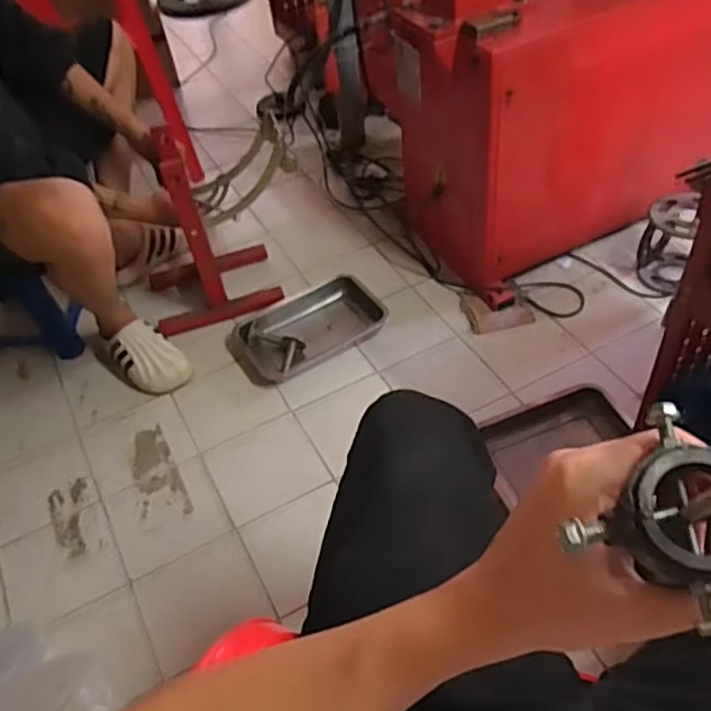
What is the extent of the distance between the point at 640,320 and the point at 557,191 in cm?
41.0

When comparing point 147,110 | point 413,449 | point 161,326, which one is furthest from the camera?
point 147,110

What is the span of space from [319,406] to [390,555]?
2.687ft

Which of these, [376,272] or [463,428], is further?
[376,272]

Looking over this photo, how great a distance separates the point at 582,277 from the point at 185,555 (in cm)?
100.1

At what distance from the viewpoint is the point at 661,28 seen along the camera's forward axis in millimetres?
1358

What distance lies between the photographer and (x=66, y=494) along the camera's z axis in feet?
4.01

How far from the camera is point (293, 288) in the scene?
5.062 ft

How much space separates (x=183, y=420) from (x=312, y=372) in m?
0.28

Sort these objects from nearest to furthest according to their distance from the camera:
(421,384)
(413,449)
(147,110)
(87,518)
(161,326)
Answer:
(413,449), (87,518), (421,384), (161,326), (147,110)

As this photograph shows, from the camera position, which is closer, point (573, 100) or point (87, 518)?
point (87, 518)

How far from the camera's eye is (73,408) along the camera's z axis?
53.77 inches

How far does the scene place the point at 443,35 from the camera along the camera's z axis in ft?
3.84

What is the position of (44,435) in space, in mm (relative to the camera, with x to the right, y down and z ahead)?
(-615, 167, 1327)

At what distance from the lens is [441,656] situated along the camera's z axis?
0.28m

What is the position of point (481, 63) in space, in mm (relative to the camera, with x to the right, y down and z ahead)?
(208, -464, 1139)

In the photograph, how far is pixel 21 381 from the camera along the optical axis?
143.6 centimetres

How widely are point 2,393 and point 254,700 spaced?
1322 mm

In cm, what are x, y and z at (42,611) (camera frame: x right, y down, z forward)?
(-51.2, 42.3, 105.2)

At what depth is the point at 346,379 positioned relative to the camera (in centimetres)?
134.6

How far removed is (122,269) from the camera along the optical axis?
1.58m

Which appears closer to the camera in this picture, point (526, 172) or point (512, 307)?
point (512, 307)

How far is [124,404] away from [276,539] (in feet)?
1.52
